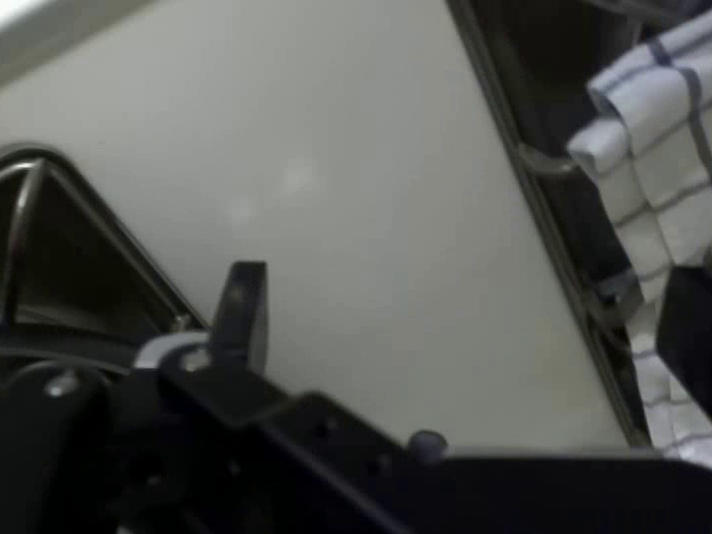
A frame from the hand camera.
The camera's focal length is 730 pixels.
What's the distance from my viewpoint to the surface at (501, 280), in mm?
The surface at (501, 280) appears at a camera distance of 376 millimeters.
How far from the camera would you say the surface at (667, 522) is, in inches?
The distance between the lens and the surface at (667, 522) is 3.6 inches.
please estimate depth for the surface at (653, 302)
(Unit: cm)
Relative to the camera, the surface at (653, 302) sits at a depth of 36.4 centimeters.
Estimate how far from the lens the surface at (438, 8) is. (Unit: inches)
The surface at (438, 8) lies at roughly 11.4 inches from the camera.
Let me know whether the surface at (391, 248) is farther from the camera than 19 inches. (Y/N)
N
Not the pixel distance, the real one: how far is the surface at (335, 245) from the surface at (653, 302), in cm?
The distance from the surface at (335, 245) to the surface at (653, 302) is 15.9 centimeters.
